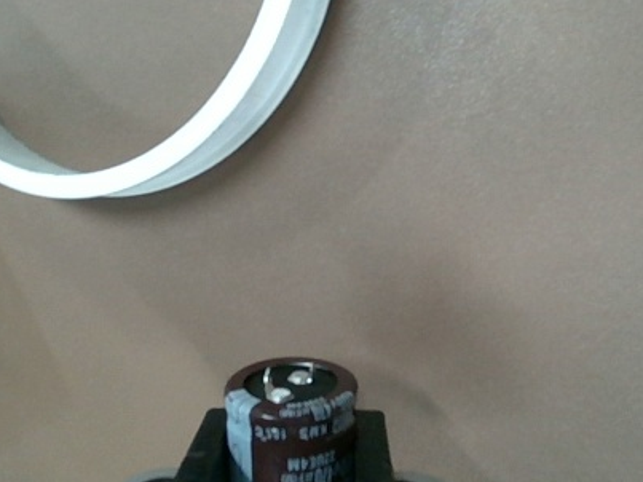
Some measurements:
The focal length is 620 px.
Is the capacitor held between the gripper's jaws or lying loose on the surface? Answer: It is held between the gripper's jaws.
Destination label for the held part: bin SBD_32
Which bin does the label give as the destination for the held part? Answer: Bin SBD_32
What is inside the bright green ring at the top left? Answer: The ring is white, not green, and only the plain beige-brown surface shows inside it.
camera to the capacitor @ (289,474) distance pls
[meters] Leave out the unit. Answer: 0.127
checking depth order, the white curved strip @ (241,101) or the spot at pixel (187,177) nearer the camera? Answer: white curved strip @ (241,101)
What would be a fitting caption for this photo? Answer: Gripper holding a capacitor near a white ring
